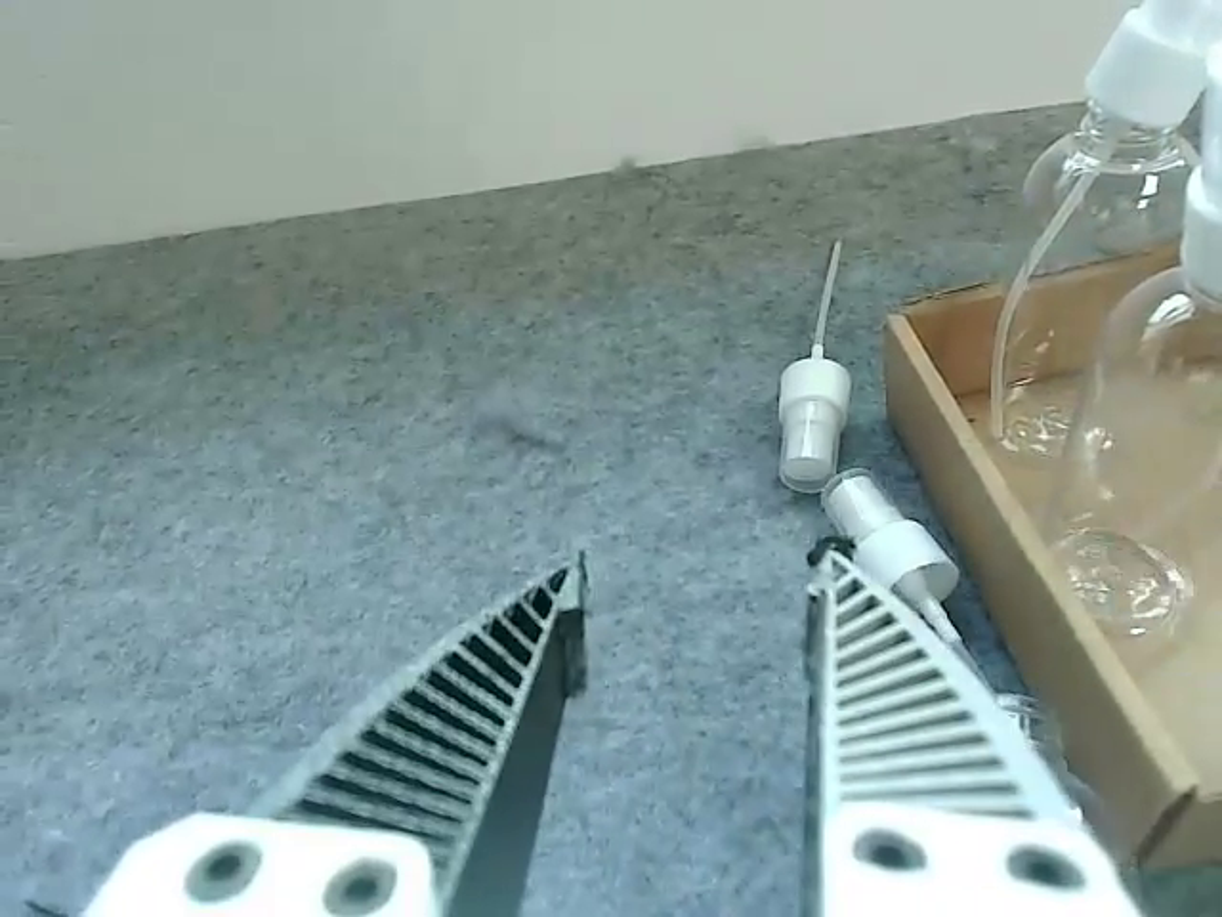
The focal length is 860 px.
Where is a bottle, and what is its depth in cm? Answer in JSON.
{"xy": [1104, 190], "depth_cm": 20.3}
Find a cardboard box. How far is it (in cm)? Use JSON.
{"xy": [1135, 707], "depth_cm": 16.4}
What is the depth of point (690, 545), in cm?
26.1
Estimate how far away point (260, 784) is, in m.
0.23
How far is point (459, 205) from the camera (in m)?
0.43
